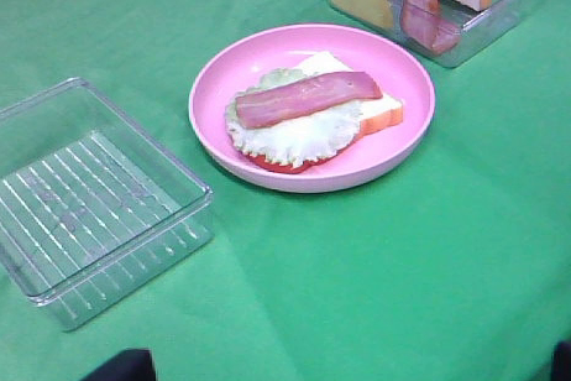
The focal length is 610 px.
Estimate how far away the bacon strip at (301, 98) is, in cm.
54.0
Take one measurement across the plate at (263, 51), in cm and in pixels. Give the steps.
True size ≈ 20.7 cm
Edge pixels: (189, 108), (434, 108)
Size in pixels = 434 − 189 = 245 px
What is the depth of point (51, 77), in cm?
59.6
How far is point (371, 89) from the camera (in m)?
0.534
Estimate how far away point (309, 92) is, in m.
0.522
